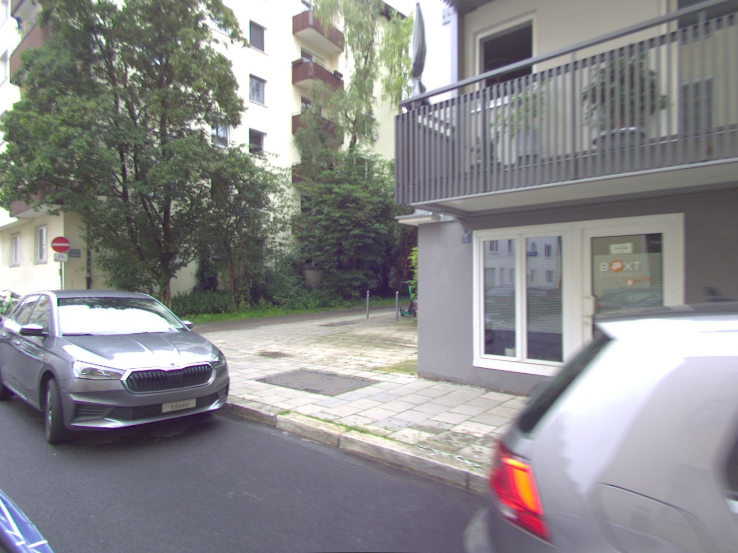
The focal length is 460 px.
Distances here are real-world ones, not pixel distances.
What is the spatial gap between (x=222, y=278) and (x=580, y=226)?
15.4 m

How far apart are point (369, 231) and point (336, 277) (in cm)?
259

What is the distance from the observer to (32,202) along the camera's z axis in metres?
14.9

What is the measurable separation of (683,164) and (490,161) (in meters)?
1.55

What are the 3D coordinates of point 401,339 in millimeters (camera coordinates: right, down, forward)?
(788, 1471, 11041)

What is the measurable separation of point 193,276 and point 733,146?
20.8 m

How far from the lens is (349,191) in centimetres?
2015

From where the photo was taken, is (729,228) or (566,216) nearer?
(729,228)

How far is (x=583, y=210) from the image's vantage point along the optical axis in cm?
534

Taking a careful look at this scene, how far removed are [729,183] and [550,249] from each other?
5.01 m

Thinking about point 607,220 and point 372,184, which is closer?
point 607,220

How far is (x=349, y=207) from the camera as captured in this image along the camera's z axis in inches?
778

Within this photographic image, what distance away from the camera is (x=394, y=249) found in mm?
26023

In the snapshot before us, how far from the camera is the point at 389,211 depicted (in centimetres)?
2131

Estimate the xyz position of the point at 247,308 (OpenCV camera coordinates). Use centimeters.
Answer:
(-473, 125, 1792)

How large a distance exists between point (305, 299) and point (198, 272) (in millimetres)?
5428

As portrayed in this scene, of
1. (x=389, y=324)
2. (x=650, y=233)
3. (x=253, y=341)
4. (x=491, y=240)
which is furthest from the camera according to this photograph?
(x=389, y=324)

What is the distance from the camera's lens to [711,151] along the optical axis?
11.1ft

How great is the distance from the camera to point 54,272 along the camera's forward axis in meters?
17.8

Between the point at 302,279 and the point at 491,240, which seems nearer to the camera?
the point at 491,240

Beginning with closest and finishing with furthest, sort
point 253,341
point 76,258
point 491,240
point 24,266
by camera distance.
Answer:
point 491,240 < point 253,341 < point 76,258 < point 24,266

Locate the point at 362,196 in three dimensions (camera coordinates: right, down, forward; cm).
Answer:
(-28, -330, 1946)

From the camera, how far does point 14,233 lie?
71.3ft
